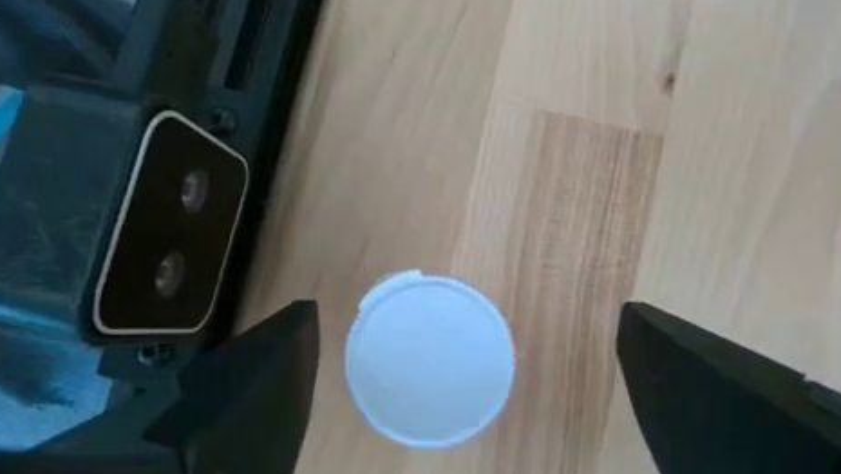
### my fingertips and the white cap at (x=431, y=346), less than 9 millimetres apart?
No.

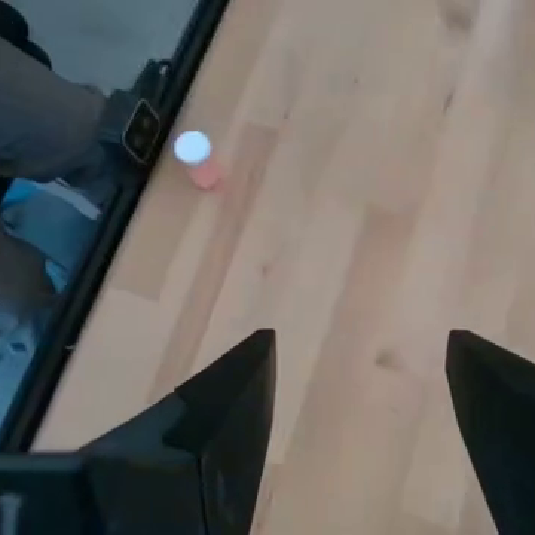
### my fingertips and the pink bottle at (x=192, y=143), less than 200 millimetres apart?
No.

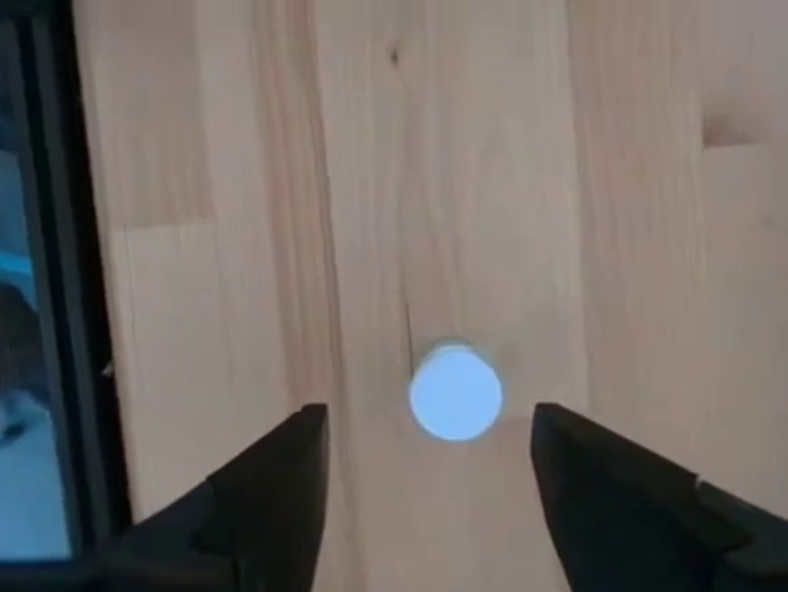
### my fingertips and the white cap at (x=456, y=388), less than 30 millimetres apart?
No.

